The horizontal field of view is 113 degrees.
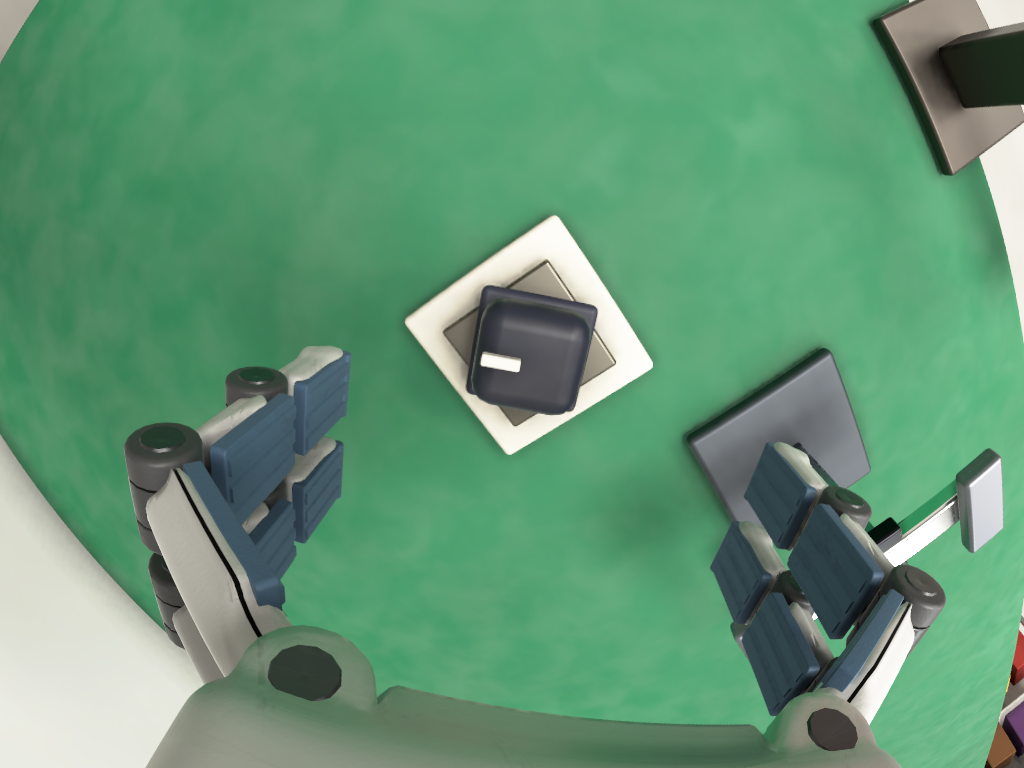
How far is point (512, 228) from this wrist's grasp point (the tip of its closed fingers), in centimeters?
16.9

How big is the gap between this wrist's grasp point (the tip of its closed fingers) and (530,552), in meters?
0.225

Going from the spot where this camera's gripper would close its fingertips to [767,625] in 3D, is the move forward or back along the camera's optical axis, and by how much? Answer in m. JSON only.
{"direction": "back", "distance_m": 0.034}

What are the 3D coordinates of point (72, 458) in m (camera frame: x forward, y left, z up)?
(0.348, 0.396, -0.067)

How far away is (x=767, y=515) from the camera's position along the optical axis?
127 mm

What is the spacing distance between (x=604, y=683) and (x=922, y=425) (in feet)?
1.122

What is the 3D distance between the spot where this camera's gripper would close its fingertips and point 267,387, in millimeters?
80

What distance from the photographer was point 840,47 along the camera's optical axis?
221 mm

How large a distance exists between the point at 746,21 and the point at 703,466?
0.271 meters

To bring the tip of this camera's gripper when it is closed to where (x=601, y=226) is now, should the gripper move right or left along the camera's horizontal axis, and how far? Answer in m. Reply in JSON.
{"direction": "right", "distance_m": 0.038}

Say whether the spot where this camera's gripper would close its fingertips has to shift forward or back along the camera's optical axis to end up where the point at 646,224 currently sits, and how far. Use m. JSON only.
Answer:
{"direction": "forward", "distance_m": 0.123}

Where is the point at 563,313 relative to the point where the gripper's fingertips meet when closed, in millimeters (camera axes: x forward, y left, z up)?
(106, -15, 60)

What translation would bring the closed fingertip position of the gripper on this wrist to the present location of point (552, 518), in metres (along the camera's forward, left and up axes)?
(0.194, -0.017, -0.065)

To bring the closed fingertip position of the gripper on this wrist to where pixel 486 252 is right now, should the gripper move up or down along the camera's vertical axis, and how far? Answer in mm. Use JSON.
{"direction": "up", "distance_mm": 98}

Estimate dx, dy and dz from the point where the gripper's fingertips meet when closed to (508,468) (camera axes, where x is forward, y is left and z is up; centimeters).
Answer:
(18.1, 1.3, -2.8)

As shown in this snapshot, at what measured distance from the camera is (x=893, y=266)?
0.877 feet

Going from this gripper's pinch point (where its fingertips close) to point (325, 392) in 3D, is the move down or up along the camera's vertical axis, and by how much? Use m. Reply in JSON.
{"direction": "up", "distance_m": 0.023}

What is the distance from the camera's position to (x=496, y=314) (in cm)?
24.8

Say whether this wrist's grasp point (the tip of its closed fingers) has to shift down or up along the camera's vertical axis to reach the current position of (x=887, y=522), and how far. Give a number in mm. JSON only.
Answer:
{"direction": "down", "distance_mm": 41}

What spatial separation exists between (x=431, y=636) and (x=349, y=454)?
17.6 cm
